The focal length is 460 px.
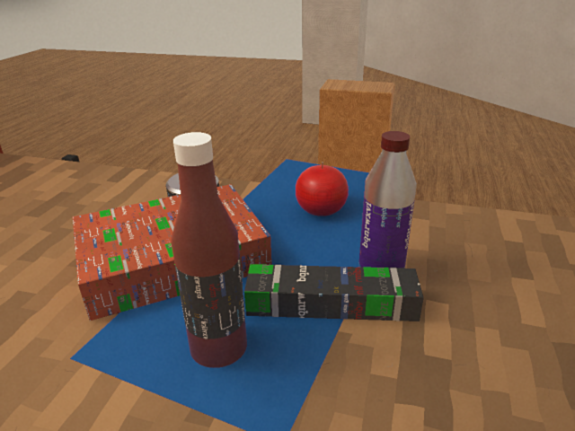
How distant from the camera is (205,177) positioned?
0.375m

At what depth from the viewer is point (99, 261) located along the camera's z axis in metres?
0.529

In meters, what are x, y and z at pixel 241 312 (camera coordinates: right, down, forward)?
(-0.045, 0.094, 0.451)

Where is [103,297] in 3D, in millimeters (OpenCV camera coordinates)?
(-205, 92, 515)

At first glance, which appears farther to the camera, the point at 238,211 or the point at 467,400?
the point at 238,211

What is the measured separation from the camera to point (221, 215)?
397 mm

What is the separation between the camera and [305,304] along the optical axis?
1.676 ft

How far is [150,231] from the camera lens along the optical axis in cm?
58.4

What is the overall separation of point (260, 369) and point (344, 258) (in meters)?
0.212

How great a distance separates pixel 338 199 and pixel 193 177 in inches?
13.41

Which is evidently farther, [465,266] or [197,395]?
[465,266]

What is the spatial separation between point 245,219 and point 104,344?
223mm

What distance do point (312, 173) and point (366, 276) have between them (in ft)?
0.684

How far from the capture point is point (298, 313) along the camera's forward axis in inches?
20.41

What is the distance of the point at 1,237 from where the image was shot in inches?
26.66

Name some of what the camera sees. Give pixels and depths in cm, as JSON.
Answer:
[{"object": "bottle", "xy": [207, 259], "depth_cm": 39.5}, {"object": "box", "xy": [143, 254], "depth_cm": 54.0}]

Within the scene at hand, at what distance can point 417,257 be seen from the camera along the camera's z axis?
0.619 metres

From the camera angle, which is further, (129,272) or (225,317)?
(129,272)
